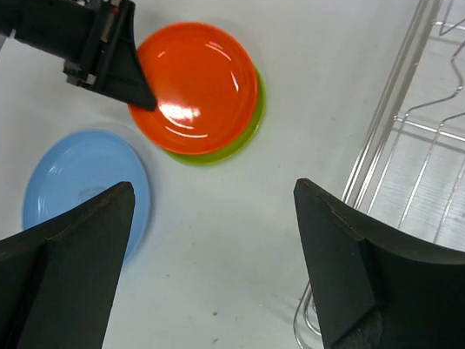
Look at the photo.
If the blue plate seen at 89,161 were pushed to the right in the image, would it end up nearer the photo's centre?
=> yes
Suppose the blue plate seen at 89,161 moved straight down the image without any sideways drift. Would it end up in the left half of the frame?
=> yes
